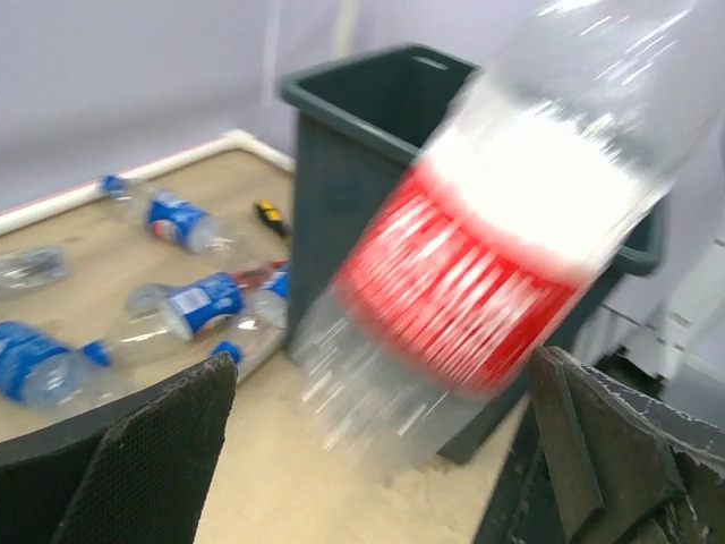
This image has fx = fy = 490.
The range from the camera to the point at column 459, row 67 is 55 cm.
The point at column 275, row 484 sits 50 cm from the camera.
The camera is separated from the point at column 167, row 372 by 57 cm.
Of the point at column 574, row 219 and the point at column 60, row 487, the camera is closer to the point at column 60, row 487.
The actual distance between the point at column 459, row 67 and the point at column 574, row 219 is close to 46 cm.
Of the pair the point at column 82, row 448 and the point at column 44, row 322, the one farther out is the point at column 44, row 322.
